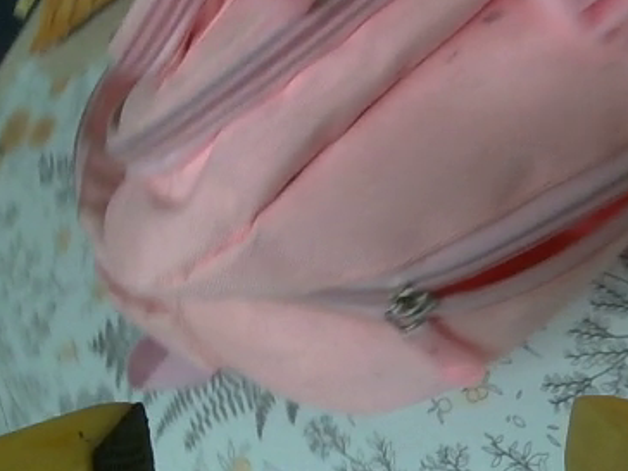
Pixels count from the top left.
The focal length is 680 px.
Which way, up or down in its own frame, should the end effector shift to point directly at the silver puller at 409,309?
Down
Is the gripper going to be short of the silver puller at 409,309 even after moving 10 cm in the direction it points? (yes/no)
No
